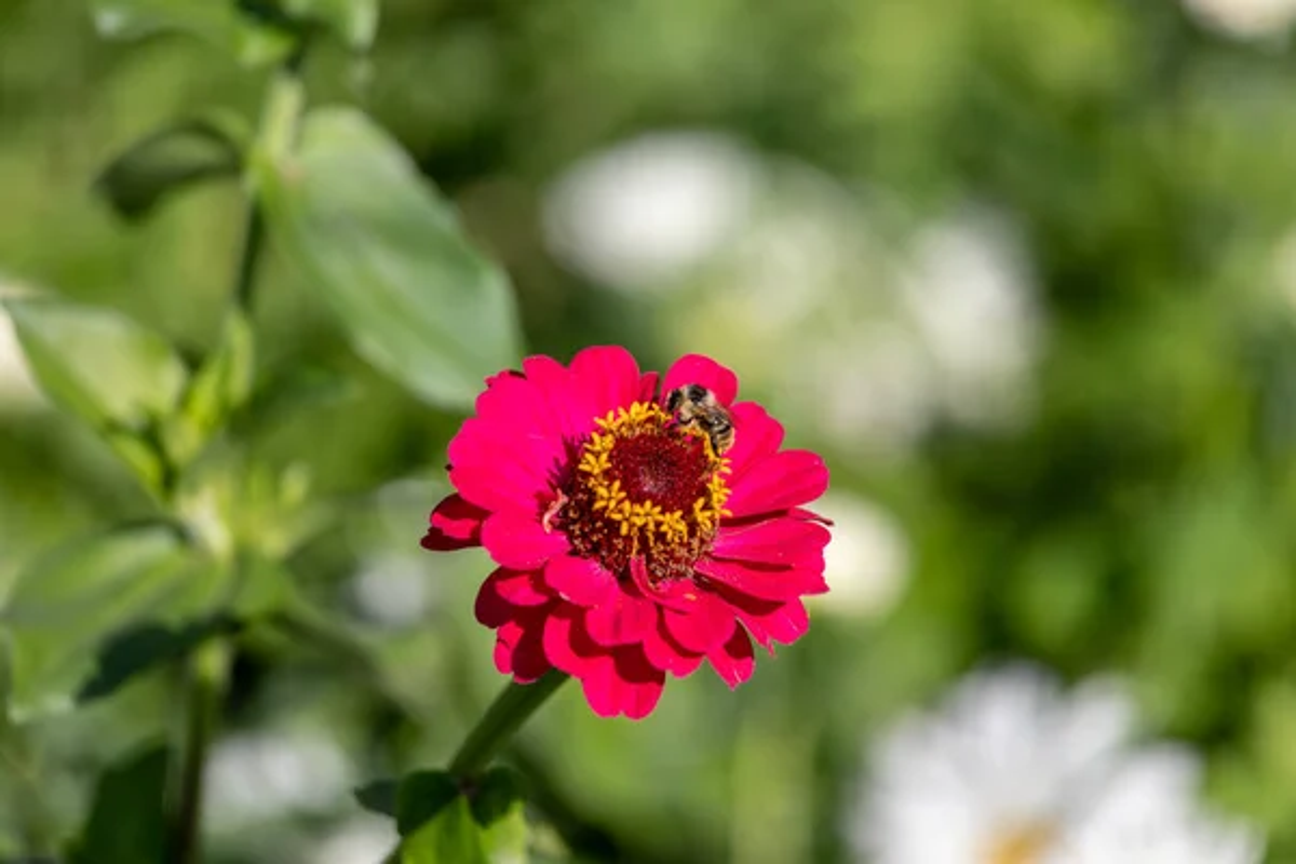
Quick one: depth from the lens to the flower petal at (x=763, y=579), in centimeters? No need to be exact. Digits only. 40
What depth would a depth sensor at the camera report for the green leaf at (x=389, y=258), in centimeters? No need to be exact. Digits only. 53
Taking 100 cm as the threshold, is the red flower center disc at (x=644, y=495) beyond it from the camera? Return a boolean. False
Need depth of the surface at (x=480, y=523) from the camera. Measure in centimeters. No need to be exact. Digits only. 40
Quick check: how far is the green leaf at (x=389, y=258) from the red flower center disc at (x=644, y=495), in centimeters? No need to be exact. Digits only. 12
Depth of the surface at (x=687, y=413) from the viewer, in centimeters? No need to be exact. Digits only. 43
